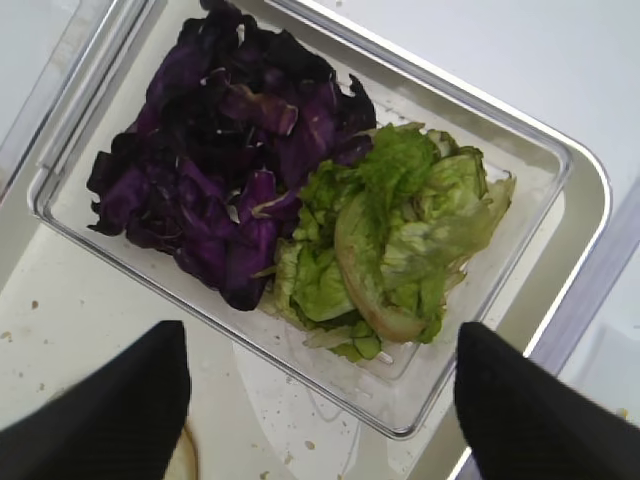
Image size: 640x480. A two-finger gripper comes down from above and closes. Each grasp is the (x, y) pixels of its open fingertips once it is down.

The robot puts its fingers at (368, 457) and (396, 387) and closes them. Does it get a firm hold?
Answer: Yes

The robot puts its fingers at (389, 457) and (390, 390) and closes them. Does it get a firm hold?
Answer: Yes

